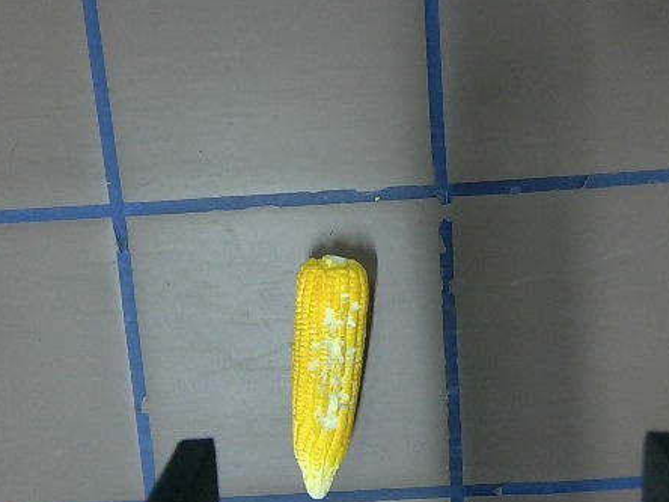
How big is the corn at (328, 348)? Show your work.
Real size: about 17.8 cm
Edge pixels: (319, 498), (335, 256)
Apparent size = sqrt((335 - 319)^2 + (498 - 256)^2) = 243 px
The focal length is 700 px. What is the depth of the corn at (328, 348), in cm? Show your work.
Depth = focal length * real size / apparent size = 700 * 17.8 / 243 = 51.3 cm
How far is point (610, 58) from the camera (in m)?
0.483
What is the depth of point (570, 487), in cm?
54.0
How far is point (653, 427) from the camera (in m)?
0.530
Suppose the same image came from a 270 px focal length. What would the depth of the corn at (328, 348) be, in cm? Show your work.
Depth = focal length * real size / apparent size = 270 * 17.8 / 243 = 19.8 cm
